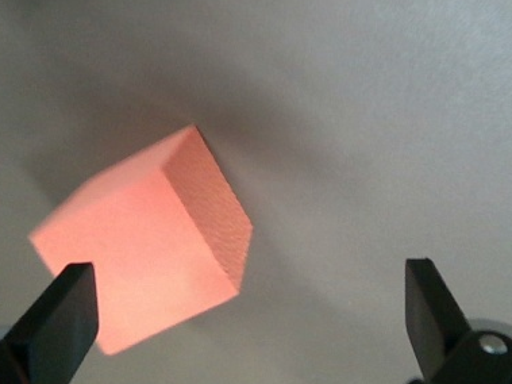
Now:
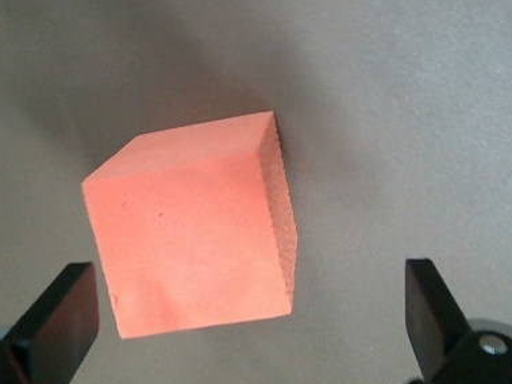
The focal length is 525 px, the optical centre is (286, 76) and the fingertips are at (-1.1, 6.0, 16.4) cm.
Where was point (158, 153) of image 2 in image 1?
[98, 191]
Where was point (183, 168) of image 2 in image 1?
[117, 199]
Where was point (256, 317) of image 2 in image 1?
[206, 306]
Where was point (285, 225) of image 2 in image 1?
[225, 220]
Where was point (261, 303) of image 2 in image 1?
[209, 293]
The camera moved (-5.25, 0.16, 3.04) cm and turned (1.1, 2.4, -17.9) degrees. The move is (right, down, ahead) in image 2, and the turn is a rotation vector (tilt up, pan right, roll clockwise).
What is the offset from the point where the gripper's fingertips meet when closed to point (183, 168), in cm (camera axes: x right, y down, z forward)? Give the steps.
In image 1: (117, 199)
Lens distortion: small
Without the rotation = (117, 199) rotated by (-1.1, -2.4, 17.9) degrees = (60, 149)
Parallax in x = 60 - 183 = -123 px
Pixels from centre = 60 - 286 = -226 px
Depth = (focal length * move right - pixels from centre * move ahead) / parallax = (525 * (-5.25) - (-226) * 3.04) / (-123) = (-2756.25 - (-687.04)) / (-123) = -2069.21 / (-123) = 16.8 cm
Right of the camera = (x - centre x) * depth / focal length = (183 - 286) * 16.8 / 525 = -3.3 cm
Down from the camera = (y - centre y) * depth / focal length = (168 - 76) * 16.8 / 525 = 2.9 cm
Offset = (right, down, depth) - fingertips = (-3.3, 2.9, 16.8) - (-1.1, 6.0, 16.4) = (-2.2, -3.1, 0.4) cm
Would the fingertips close on that exact spot? no
